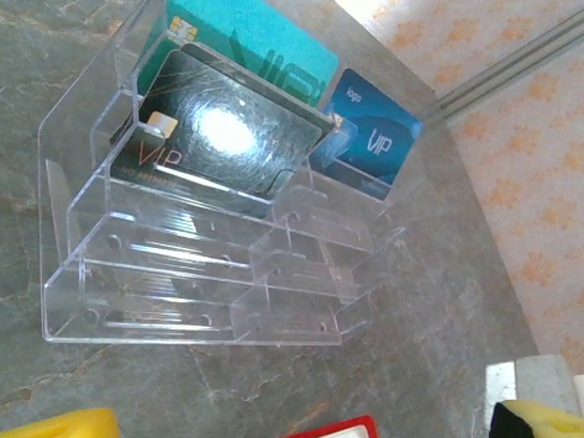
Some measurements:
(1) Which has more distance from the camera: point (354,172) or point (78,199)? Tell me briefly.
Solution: point (354,172)
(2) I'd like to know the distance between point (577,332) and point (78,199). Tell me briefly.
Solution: Looks like 74.5 centimetres.
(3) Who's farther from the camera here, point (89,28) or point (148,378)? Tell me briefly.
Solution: Looks like point (89,28).
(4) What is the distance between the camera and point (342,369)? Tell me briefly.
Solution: Approximately 32.0 centimetres.
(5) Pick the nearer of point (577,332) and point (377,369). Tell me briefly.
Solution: Looks like point (377,369).
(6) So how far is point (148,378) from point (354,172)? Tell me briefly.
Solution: Estimated: 15.8 centimetres.
